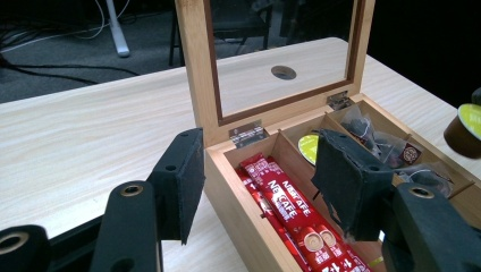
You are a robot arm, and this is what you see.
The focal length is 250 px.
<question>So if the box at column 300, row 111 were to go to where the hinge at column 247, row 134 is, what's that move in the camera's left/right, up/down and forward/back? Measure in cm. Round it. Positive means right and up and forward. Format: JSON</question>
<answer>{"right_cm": -6, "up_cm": -3, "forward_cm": -3}</answer>
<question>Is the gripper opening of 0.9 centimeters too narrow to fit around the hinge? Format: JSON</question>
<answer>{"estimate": true}</answer>
